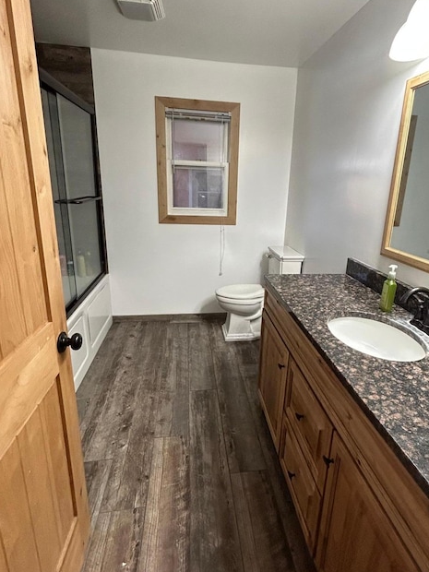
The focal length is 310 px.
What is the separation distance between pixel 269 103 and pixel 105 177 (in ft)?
5.42

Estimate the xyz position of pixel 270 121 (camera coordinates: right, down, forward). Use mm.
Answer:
(540, -1556, 2853)

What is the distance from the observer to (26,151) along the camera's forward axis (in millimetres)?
902

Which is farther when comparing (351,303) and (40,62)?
(40,62)

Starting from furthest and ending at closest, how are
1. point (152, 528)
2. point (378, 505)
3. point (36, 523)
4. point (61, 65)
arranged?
point (61, 65)
point (152, 528)
point (36, 523)
point (378, 505)

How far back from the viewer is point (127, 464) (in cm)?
172

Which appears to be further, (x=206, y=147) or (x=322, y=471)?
(x=206, y=147)

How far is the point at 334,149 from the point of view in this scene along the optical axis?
2.10 meters

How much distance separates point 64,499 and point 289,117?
3.13 m

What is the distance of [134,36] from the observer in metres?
2.29

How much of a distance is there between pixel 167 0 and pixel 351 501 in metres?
2.54

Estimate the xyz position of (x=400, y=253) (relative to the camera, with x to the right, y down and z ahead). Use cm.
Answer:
(91, -16, 144)

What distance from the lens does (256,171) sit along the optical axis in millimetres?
2973

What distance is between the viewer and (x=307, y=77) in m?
2.52

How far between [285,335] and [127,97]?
248 cm

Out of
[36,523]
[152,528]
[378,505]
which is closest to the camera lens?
[378,505]

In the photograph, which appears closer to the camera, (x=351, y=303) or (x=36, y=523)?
(x=36, y=523)

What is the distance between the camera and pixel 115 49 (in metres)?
2.56

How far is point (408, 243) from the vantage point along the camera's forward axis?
141 centimetres

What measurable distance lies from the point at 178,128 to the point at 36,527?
2.87m

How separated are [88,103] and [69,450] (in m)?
2.63

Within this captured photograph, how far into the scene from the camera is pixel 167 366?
2542 millimetres

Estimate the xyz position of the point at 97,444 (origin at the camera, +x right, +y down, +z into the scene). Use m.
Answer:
(-0.64, 0.87, 1.85)
